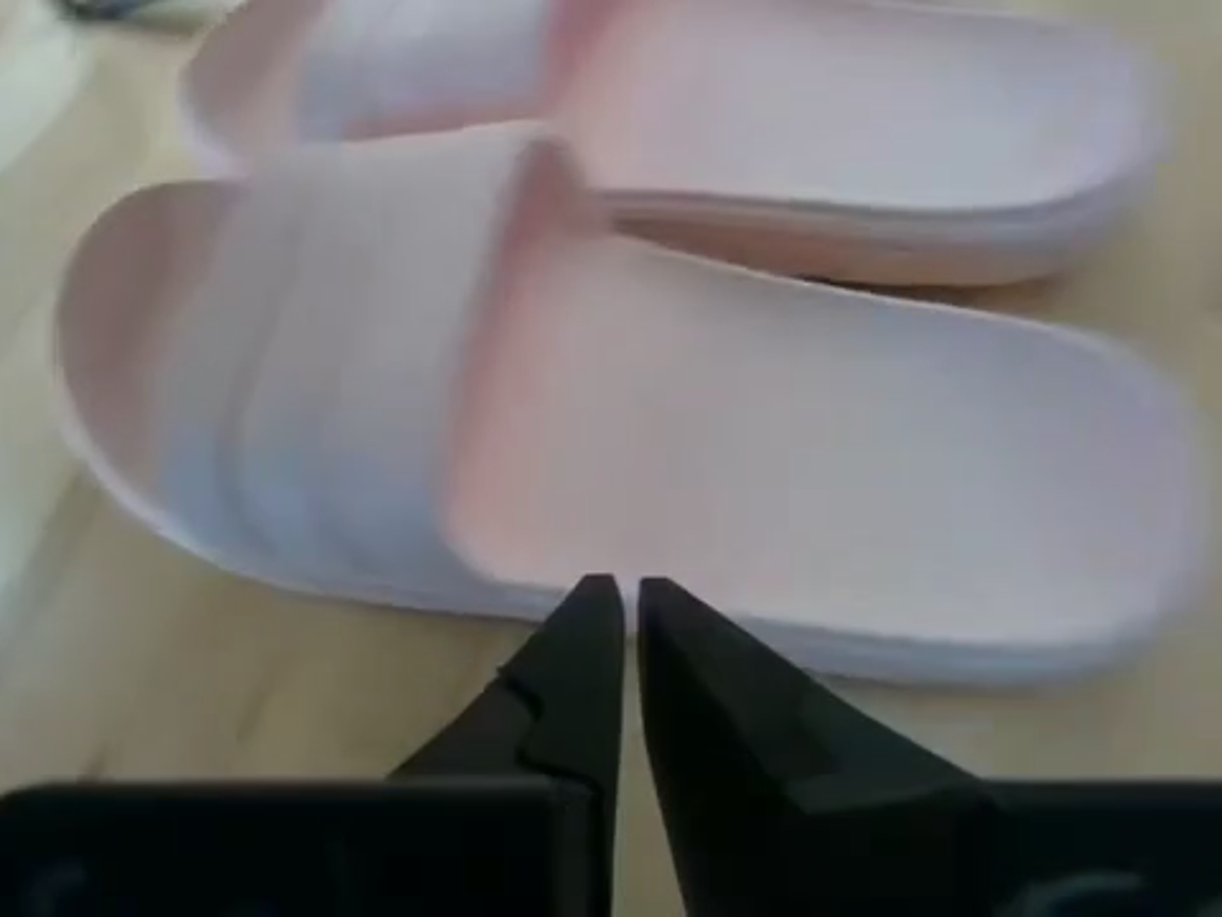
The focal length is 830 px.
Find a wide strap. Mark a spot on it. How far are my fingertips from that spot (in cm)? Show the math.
Where the fingertips would meet: pixel (628, 609), depth ≈ 11.0 cm
Wide strap: pixel (418, 64), depth ≈ 20.8 cm
Forward = object depth - fingertip depth = 20.8 - 11.0 = 9.8 cm
Right of the fingertips ≈ -4.4 cm
Down from the fingertips ≈ -12.1 cm
Total distance = √(forward² + right² + down²) = √(9.8² + (-4.4)² + (-12.1)²) = 16.2 cm
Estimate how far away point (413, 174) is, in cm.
17.0
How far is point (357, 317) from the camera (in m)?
0.15
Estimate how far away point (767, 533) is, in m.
0.16
